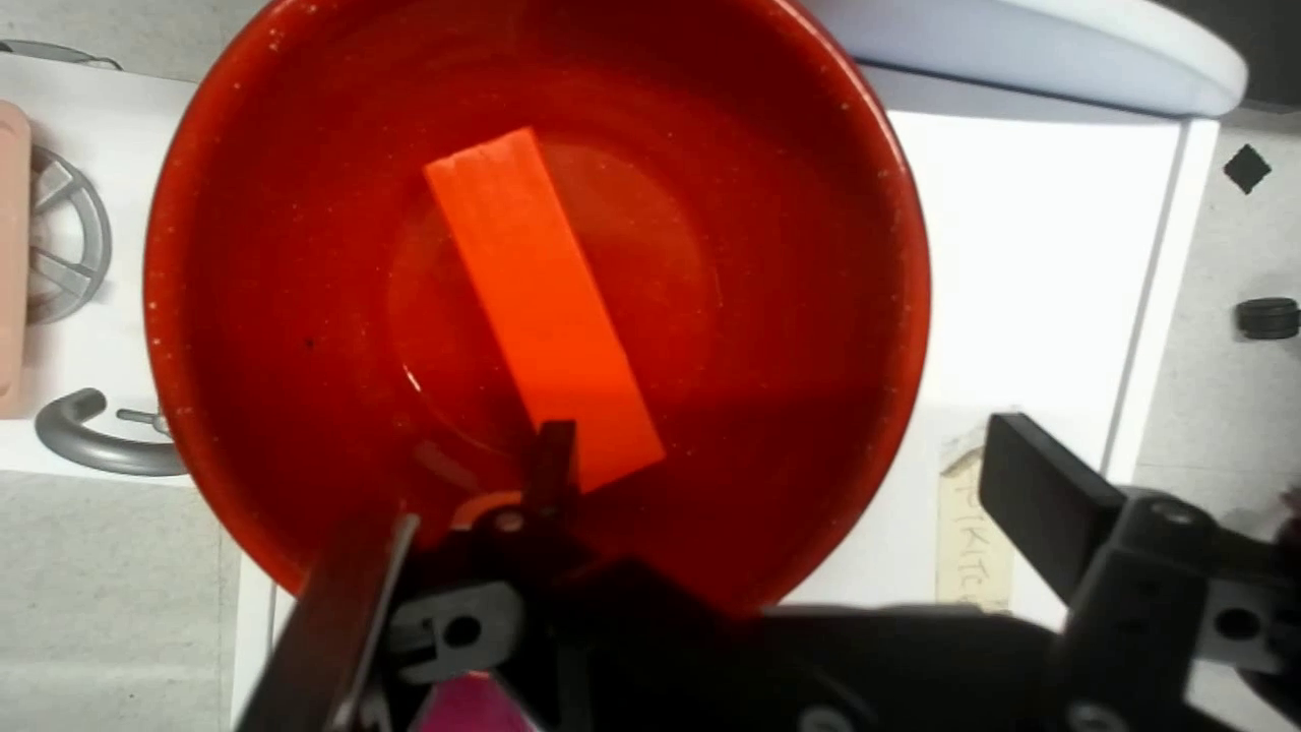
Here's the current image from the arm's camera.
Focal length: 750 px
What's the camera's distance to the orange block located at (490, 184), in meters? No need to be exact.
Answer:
approx. 0.18 m
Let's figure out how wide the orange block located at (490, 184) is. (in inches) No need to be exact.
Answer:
approx. 1 in
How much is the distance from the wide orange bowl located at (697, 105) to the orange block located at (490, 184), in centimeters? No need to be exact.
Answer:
approx. 5 cm
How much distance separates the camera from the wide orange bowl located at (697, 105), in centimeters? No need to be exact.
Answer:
approx. 17 cm
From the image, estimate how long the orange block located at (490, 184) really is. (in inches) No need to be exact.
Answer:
approx. 4 in
